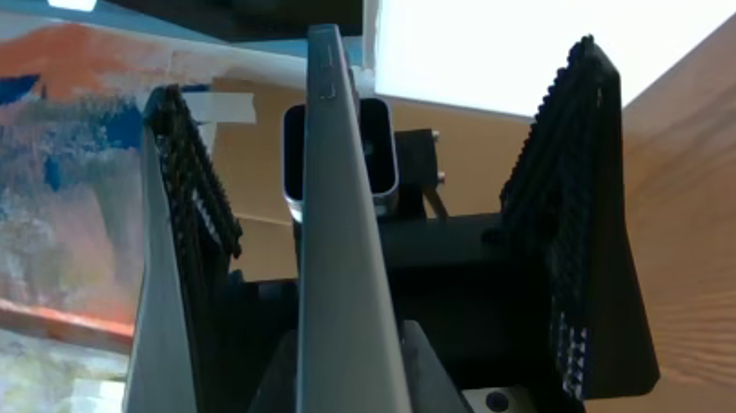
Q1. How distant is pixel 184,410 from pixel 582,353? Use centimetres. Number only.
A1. 8.8

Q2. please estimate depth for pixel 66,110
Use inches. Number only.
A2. 33.9

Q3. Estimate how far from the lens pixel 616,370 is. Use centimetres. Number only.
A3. 12.9

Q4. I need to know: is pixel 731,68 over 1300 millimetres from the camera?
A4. no

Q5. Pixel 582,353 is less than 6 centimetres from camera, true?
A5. no

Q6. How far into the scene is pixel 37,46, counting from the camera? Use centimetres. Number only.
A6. 88.2

